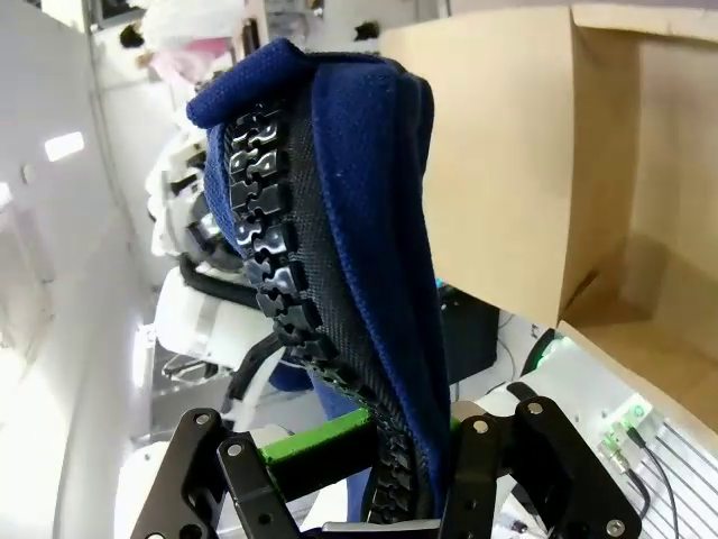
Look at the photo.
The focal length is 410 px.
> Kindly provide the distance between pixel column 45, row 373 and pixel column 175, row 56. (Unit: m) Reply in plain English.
From pixel column 45, row 373 to pixel column 175, row 56 it is 2.75 m.
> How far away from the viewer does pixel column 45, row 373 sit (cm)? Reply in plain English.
Pixel column 45, row 373 sits 201 cm from the camera.
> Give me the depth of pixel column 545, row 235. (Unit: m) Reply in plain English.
The distance between the lens and pixel column 545, row 235 is 0.28 m.
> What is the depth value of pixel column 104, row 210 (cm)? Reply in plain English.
From where the picture was taken, pixel column 104, row 210 is about 403 cm away.
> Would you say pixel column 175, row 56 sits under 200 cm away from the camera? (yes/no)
No
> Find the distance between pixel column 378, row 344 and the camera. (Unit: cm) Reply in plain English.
Pixel column 378, row 344 sits 9 cm from the camera.
